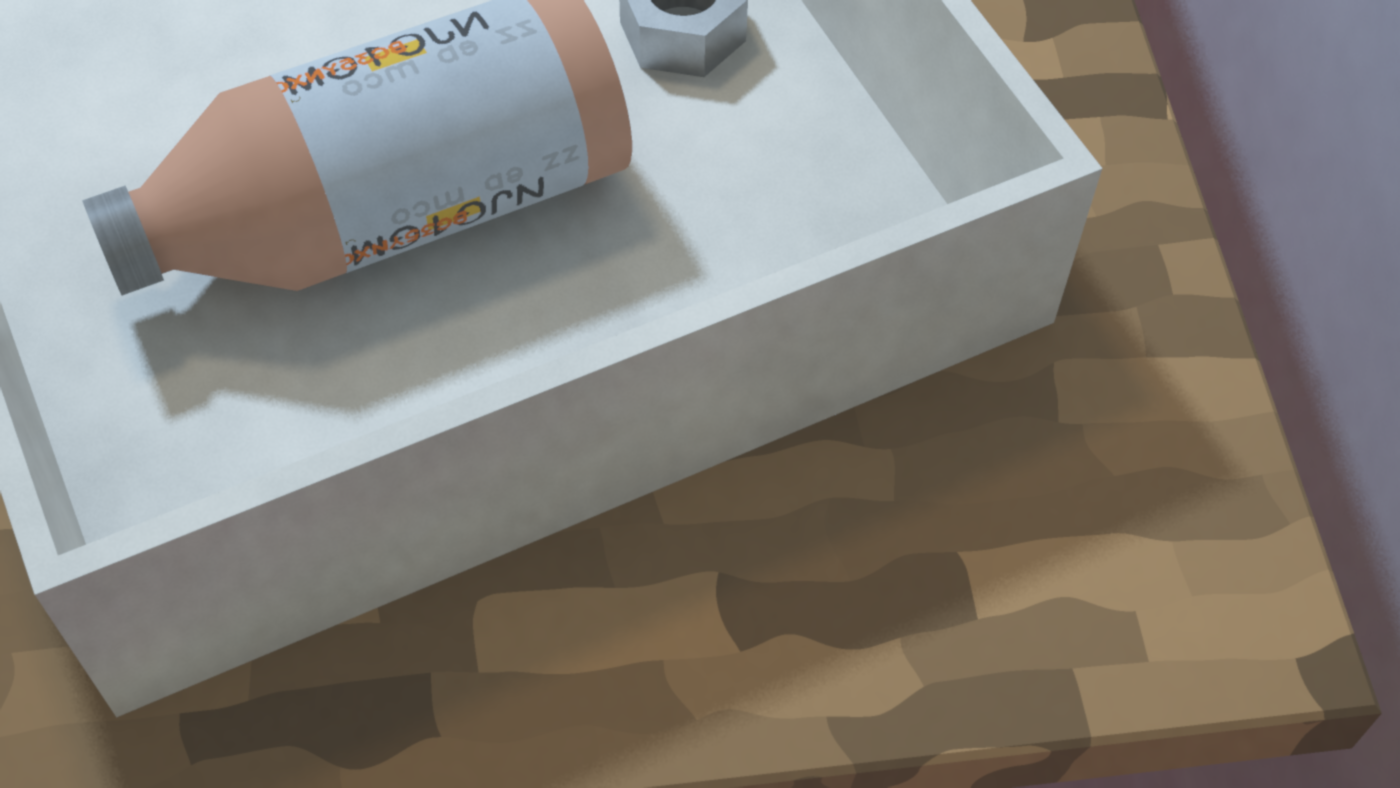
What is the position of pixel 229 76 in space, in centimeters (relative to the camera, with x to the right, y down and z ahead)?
(-15.9, -10.7, 61.1)

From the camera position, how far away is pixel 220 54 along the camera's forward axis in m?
0.617

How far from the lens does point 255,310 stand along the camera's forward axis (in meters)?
0.560

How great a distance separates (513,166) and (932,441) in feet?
0.492

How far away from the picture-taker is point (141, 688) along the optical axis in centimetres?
48.5

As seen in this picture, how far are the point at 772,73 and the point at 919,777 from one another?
24.8 cm

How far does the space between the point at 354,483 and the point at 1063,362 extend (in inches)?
8.92

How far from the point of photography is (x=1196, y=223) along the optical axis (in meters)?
0.587

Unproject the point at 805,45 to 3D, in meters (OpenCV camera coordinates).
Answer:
(0.036, -0.120, 0.623)

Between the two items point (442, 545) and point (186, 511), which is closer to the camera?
point (186, 511)

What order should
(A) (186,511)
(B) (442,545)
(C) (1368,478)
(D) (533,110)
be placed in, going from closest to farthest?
(A) (186,511), (B) (442,545), (D) (533,110), (C) (1368,478)

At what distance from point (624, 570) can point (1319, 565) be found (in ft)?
0.656

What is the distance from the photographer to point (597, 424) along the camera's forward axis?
1.593ft

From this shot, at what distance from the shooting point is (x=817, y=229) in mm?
580

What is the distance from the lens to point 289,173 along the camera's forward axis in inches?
20.33

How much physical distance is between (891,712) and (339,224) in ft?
0.691

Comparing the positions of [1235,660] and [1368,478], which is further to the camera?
[1368,478]

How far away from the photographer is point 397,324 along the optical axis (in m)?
0.558

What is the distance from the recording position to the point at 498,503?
494mm

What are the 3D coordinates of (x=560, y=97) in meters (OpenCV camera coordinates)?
(-0.041, -0.088, 0.538)

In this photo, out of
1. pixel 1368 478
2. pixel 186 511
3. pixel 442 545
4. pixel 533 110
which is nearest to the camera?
pixel 186 511

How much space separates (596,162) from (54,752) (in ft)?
0.755

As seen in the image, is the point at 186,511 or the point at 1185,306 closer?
the point at 186,511
